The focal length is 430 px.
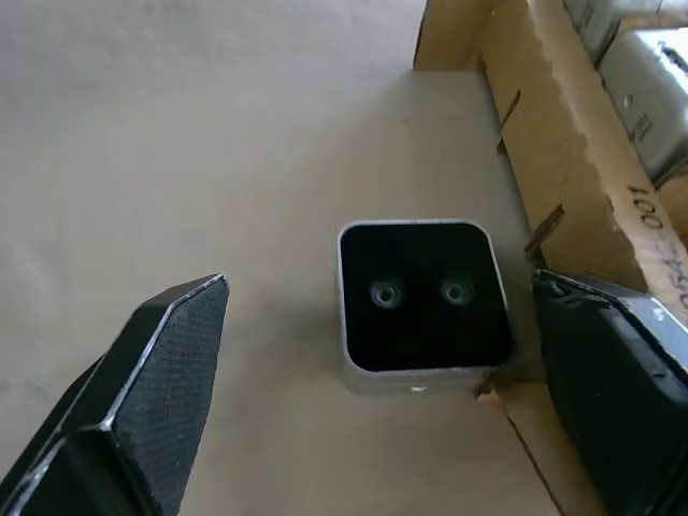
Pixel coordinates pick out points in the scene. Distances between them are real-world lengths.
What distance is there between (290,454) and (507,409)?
5.1 cm

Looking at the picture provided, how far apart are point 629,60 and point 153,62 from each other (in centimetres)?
15.8

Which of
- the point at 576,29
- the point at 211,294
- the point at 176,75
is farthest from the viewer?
the point at 176,75

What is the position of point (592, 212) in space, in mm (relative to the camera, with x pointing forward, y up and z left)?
(97, 11, -59)

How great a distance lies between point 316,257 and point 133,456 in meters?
0.074

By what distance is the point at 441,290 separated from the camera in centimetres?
10.3

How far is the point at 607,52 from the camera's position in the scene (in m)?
0.111

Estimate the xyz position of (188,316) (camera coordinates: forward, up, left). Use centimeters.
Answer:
(7.8, -1.1, 2.7)

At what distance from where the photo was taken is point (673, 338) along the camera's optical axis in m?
0.062

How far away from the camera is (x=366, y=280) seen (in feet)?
0.341

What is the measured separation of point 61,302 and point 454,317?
0.343 ft

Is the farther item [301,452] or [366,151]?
[366,151]

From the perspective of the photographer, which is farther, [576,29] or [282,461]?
[576,29]

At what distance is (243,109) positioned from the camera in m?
0.152

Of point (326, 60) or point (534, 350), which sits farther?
point (326, 60)

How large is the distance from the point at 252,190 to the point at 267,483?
3.26 inches

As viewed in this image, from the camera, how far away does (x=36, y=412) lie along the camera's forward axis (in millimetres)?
103

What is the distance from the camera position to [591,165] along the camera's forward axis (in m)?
0.098

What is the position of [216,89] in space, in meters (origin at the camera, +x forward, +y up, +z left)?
(0.157, 0.062, 0.045)

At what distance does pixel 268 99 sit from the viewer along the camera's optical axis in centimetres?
15.5

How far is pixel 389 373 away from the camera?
0.302 feet

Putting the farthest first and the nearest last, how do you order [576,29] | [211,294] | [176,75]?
1. [176,75]
2. [576,29]
3. [211,294]

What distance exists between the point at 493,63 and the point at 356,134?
5.4cm
